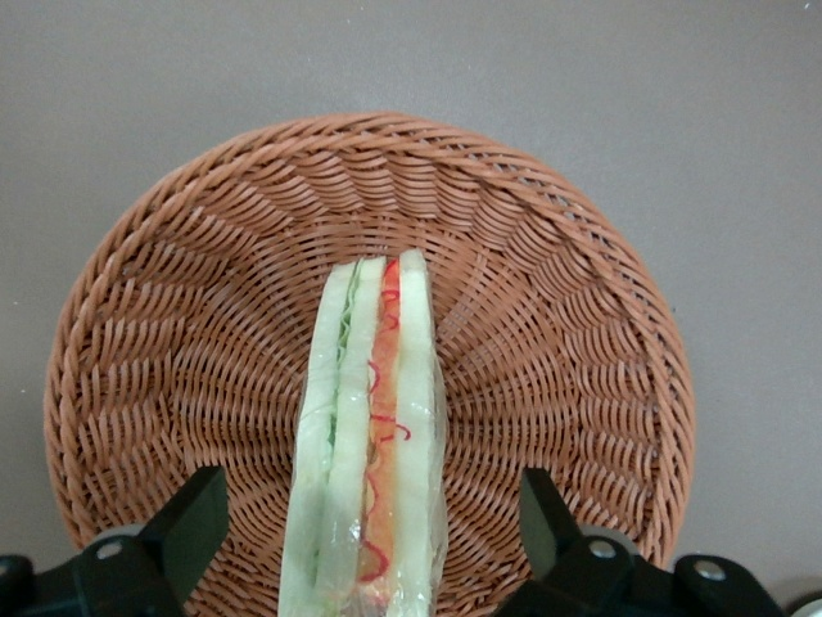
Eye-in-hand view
Looking at the photo, should the gripper move up or down to decrease its distance from the reddish-brown wicker basket seen at [168, 323]?
Answer:
Up.
Is the reddish-brown wicker basket seen at [168, 323] down or up from the sandwich seen at [373, 424], going by the image?
Answer:
Up.
Is the end effector offset to the right relative to the reddish-brown wicker basket seen at [168, 323]? (Y/N)
Answer:
Y.
right or left: where does the sandwich seen at [373, 424] have to go to get to the reddish-brown wicker basket seen at [168, 323]?
Answer:
Left.
